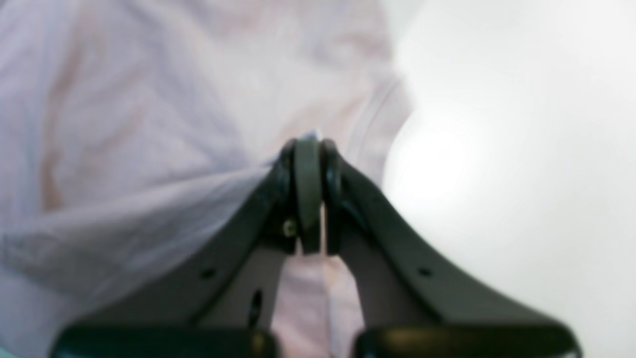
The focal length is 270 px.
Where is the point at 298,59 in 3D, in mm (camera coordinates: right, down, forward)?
(-14, -82, 187)

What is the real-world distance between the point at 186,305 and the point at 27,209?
0.18m

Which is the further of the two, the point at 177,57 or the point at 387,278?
the point at 177,57

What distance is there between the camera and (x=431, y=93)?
199 millimetres

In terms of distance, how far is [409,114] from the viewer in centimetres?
19.6

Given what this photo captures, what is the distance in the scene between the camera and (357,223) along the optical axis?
8.0cm

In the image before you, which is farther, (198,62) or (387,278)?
(198,62)

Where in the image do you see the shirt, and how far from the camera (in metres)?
[149, 99], 0.173 metres

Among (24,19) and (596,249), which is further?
(596,249)

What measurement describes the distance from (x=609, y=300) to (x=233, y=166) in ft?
1.02

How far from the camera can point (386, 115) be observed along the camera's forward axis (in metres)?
0.19

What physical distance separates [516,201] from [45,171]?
32.0cm

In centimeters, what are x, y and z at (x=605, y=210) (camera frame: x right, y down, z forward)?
(23.3, 2.5, 21.8)

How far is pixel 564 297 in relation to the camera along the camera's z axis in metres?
0.21

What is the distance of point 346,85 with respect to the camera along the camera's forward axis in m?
0.19

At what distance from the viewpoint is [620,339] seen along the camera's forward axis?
0.709 feet

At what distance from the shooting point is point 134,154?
0.17 meters

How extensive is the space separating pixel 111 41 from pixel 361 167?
181 mm
